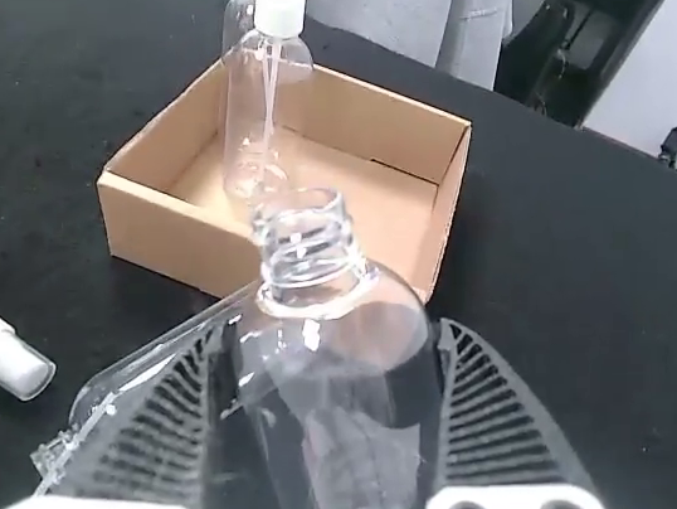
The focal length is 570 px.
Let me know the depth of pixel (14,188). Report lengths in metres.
0.299 m
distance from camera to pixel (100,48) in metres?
0.385 m
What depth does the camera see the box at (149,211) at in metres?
0.259 m
